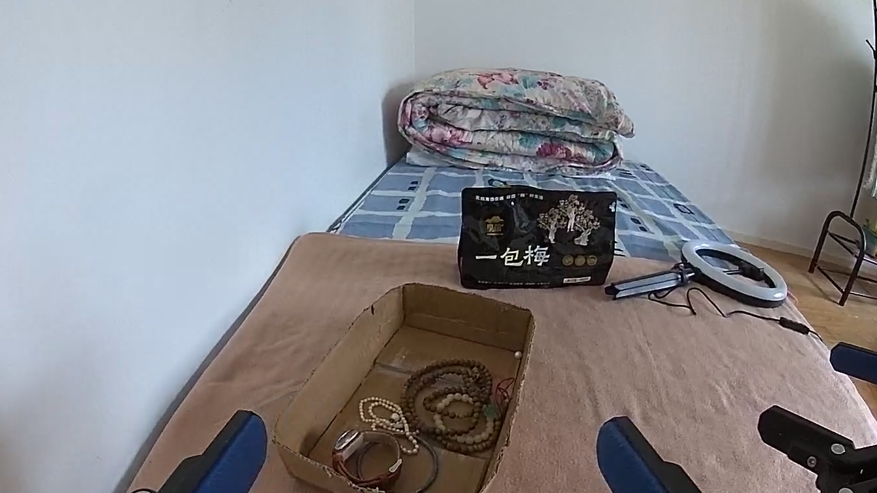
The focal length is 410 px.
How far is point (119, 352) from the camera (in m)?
0.310
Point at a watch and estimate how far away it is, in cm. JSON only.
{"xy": [368, 456], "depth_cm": 33.9}
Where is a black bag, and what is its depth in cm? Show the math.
Pixel: (536, 240)
Edge pixels: (537, 187), (537, 288)
Size in the image = 288 - 187 = 101 px
Actual size ≈ 14.9 cm
Depth = focal length * actual size / size in the image = 410 * 14.9 / 101 = 60.5 cm
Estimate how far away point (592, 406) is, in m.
0.395
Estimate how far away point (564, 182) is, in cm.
112.5
